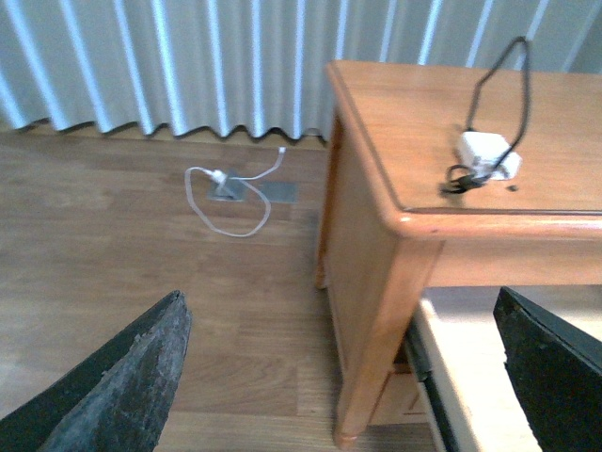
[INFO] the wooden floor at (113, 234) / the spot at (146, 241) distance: 100 mm.
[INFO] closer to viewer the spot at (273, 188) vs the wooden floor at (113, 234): The wooden floor at (113, 234).
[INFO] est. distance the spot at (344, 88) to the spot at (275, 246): 606 mm.
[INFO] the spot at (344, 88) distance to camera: 505 mm.
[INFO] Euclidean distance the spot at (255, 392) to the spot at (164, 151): 1064 mm.
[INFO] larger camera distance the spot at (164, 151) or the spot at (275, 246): The spot at (164, 151).
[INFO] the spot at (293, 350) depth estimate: 787 mm.
